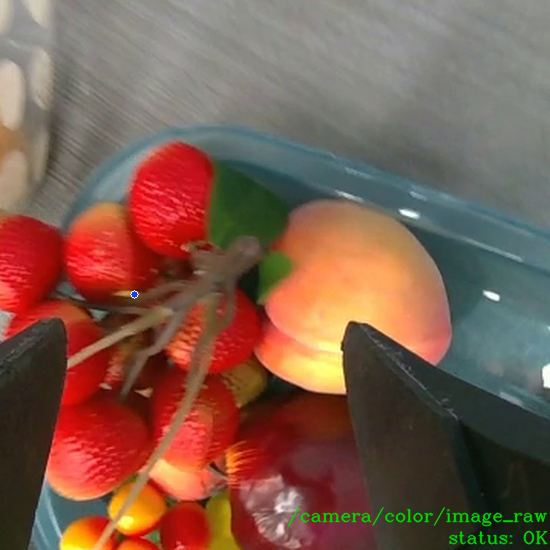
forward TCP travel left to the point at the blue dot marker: 4.2 cm
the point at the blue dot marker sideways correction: left 2.4 cm
